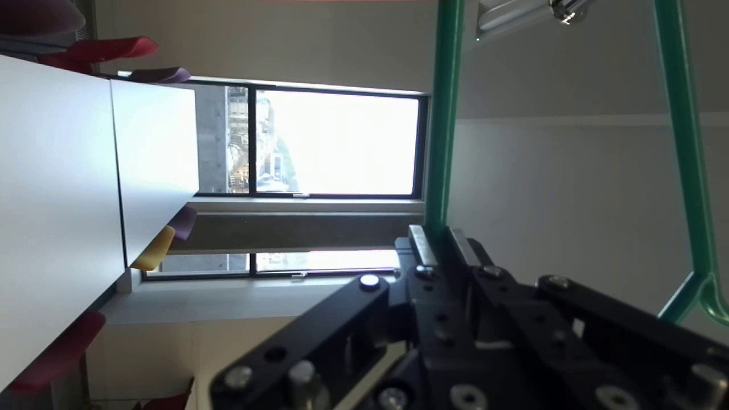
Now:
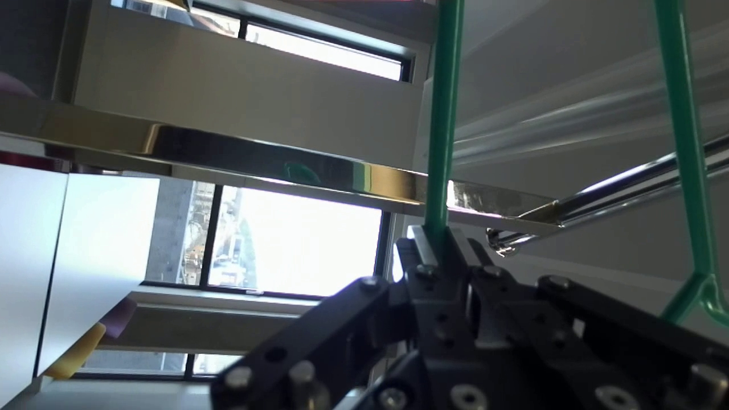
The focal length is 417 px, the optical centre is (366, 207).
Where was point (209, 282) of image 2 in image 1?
[258, 190]
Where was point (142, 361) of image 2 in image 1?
[210, 262]
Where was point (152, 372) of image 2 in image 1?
[221, 272]
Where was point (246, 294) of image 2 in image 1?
[293, 197]
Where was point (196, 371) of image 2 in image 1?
[259, 269]
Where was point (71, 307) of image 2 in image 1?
[141, 211]
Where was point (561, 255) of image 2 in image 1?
[614, 111]
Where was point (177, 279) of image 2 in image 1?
[228, 187]
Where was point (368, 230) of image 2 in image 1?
[405, 123]
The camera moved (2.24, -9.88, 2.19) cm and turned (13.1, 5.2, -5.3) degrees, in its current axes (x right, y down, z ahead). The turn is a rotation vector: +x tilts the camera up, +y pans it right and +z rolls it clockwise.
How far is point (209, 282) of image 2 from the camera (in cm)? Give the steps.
In image 1: (258, 190)
Lens distortion: small
With the camera's turn undone = (258, 190) rotated by (-13.1, -5.2, 5.3) degrees = (212, 275)
Parallax in y = 275 - 282 = -7 px, too small to triangulate
Estimated depth: about 452.7 cm
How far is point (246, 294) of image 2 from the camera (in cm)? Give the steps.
In image 1: (293, 197)
Lens distortion: small
With the camera's turn undone = (293, 197) rotated by (-13.1, -5.2, 5.3) degrees = (248, 285)
Parallax in y = 285 - 294 = -9 px, too small to triangulate
Estimated depth: about 461.7 cm
